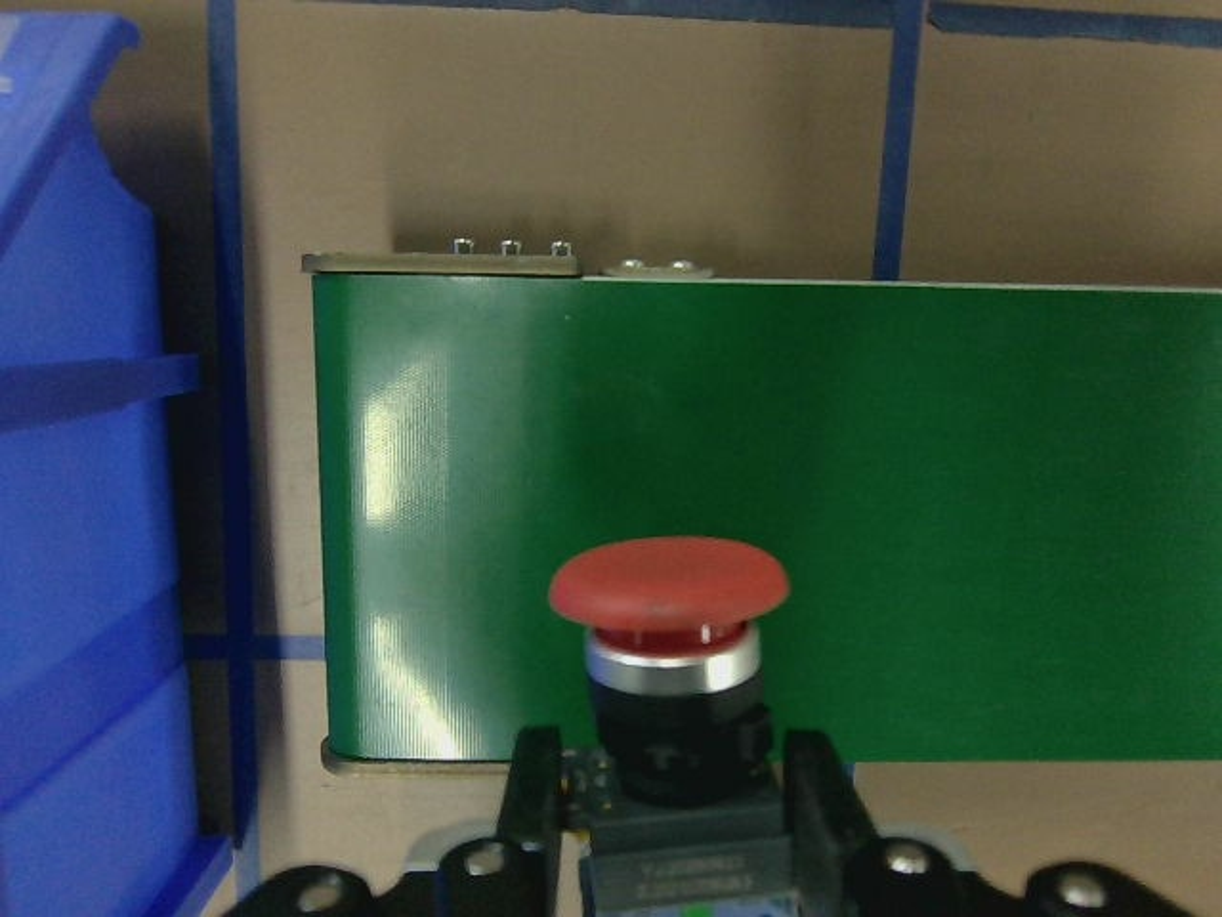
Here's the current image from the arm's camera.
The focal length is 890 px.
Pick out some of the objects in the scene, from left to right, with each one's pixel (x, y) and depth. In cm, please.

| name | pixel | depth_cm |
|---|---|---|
| blue plastic bin | [98, 805] | 27.7 |
| green conveyor belt | [993, 516] | 27.6 |

